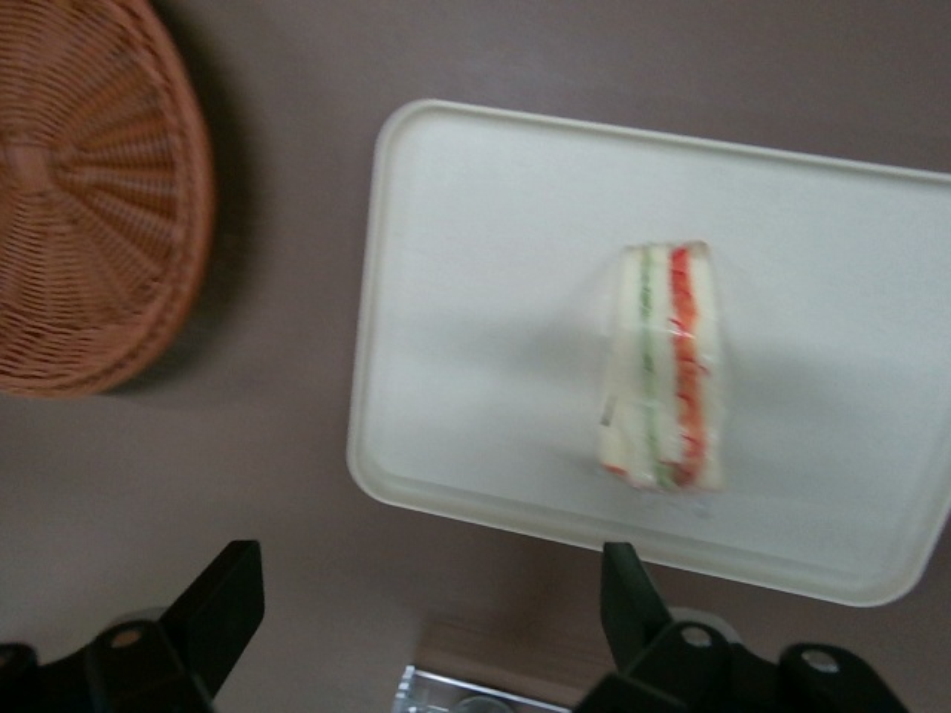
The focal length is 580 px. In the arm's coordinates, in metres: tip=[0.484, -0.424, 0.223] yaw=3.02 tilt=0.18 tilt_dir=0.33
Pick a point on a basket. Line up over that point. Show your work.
Basket: at (107, 193)
Going straight down, the gripper lands at: (514, 363)
Gap right in the picture ≈ -0.265 m
Gap up in the picture ≈ 0.110 m
Picture right, in the arm's axes = (cos(yaw), sin(yaw)) = (cos(3.02), sin(3.02)) = (-0.993, 0.121)
Picture up, in the arm's axes = (-sin(yaw), cos(yaw)) = (-0.121, -0.993)
Move = gap right * picture right + gap up * picture up = -0.265 * (-0.993, 0.121) + 0.110 * (-0.121, -0.993) = (0.250, -0.141) m
New position = tip + move = (0.484, -0.424) + (0.250, -0.141) = (0.734, -0.565) m
Distance to move = sqrt(0.250^2 + (-0.141)^2) = 0.287 m
Lined up to begin with (within 0.02 m)? 0.287 >= 0.02, so no
